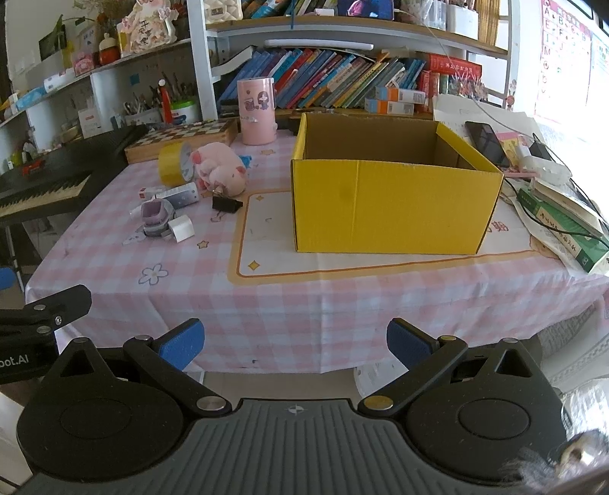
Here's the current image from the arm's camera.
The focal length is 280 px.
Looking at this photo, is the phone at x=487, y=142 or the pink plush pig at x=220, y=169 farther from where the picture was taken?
the phone
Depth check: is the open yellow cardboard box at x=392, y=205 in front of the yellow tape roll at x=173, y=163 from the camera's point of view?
yep
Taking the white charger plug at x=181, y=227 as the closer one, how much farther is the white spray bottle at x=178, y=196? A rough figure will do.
approx. 6 centimetres
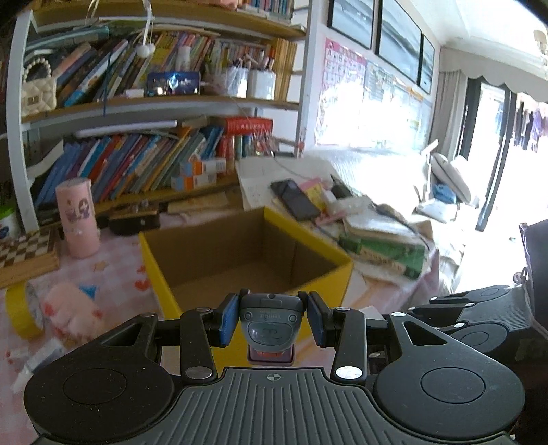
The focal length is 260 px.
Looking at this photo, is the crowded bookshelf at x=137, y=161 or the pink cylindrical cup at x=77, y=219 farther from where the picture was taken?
the crowded bookshelf
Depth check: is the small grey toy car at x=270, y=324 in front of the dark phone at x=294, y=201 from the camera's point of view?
yep
